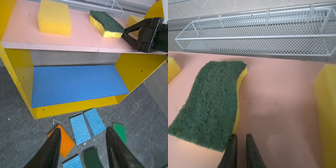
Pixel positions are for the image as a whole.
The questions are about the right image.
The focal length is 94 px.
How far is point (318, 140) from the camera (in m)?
0.089
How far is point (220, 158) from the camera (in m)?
0.093
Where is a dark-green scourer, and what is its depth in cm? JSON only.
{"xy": [208, 102], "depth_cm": 10.8}
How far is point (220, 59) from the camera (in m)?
0.194
